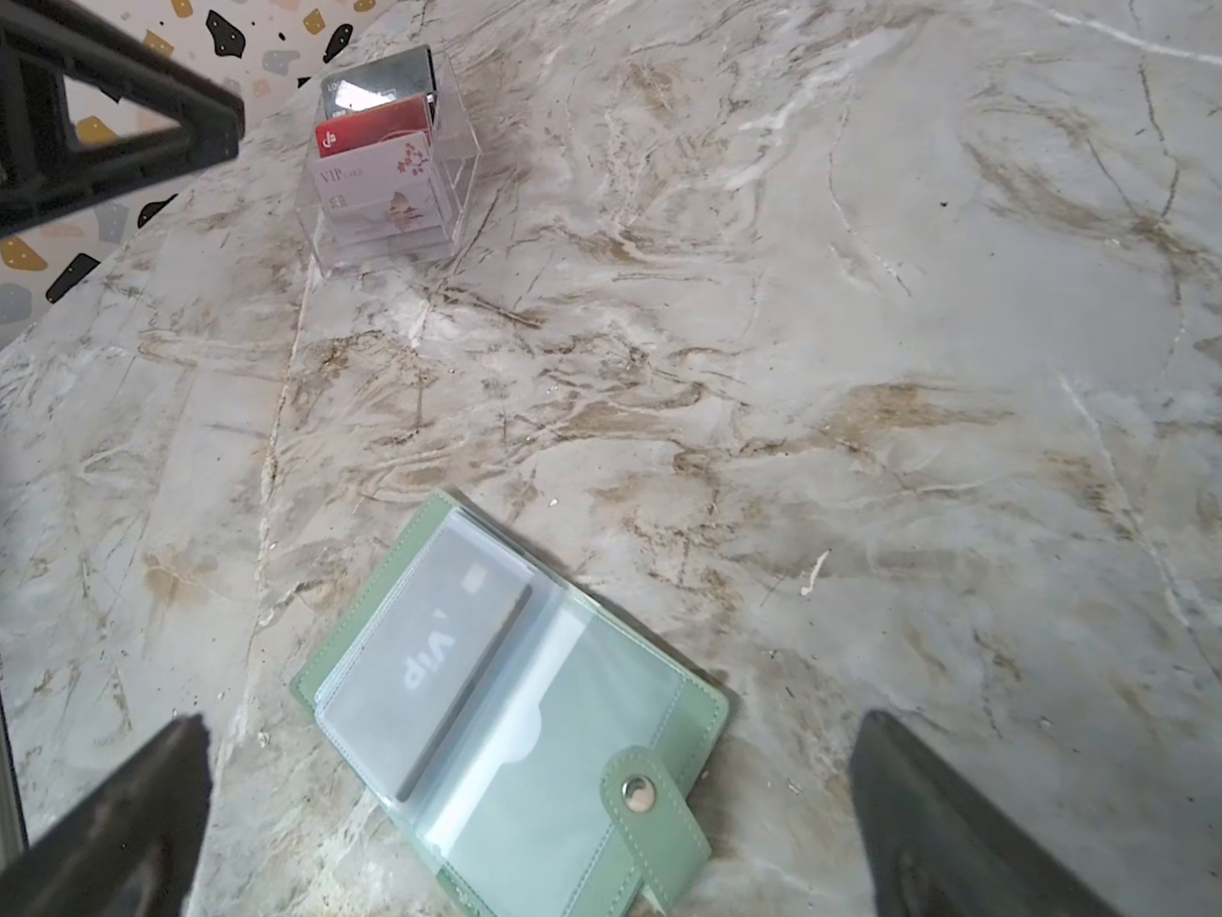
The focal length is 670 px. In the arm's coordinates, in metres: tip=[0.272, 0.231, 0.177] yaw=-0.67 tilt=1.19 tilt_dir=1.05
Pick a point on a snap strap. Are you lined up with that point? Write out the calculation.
Snap strap: pixel (645, 800)
Spot straight below the gripper: (693, 863)
Offset right in the picture ~ -0.010 m
Offset up in the picture ~ 0.014 m
Picture right, in the arm's axes = (cos(yaw), sin(yaw)) = (cos(-0.67), sin(-0.67)) = (0.784, -0.621)
Picture up, in the arm's axes = (-sin(yaw), cos(yaw)) = (0.621, 0.784)
Move = offset right * picture right + offset up * picture up = -0.010 * (0.784, -0.621) + 0.014 * (0.621, 0.784) = (0.001, 0.017) m
New position = tip + move = (0.272, 0.231) + (0.001, 0.017) = (0.273, 0.248) m
Distance to move = sqrt(0.001**2 + 0.017**2) = 0.017 m
Lined up (within 0.02 m)? 0.017 < 0.02, so yes
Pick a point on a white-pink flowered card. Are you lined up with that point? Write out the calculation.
White-pink flowered card: pixel (383, 193)
Spot straight below the gripper: (693, 863)
Offset right in the picture ~ -0.140 m
Offset up in the picture ~ 0.339 m
Picture right, in the arm's axes = (cos(yaw), sin(yaw)) = (cos(-0.67), sin(-0.67)) = (0.784, -0.621)
Picture up, in the arm's axes = (-sin(yaw), cos(yaw)) = (0.621, 0.784)
Move = offset right * picture right + offset up * picture up = -0.140 * (0.784, -0.621) + 0.339 * (0.621, 0.784) = (0.101, 0.353) m
New position = tip + move = (0.272, 0.231) + (0.101, 0.353) = (0.373, 0.584) m
Distance to move = sqrt(0.101**2 + 0.353**2) = 0.367 m
Lined up (within 0.02 m)? 0.367 >= 0.02, so no
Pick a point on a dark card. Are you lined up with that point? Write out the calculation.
Dark card: pixel (378, 79)
Spot straight below the gripper: (693, 863)
Offset right in the picture ~ -0.134 m
Offset up in the picture ~ 0.409 m
Picture right, in the arm's axes = (cos(yaw), sin(yaw)) = (cos(-0.67), sin(-0.67)) = (0.784, -0.621)
Picture up, in the arm's axes = (-sin(yaw), cos(yaw)) = (0.621, 0.784)
Move = offset right * picture right + offset up * picture up = -0.134 * (0.784, -0.621) + 0.409 * (0.621, 0.784) = (0.149, 0.404) m
New position = tip + move = (0.272, 0.231) + (0.149, 0.404) = (0.421, 0.635) m
Distance to move = sqrt(0.149**2 + 0.404**2) = 0.431 m
Lined up (within 0.02 m)? 0.431 >= 0.02, so no
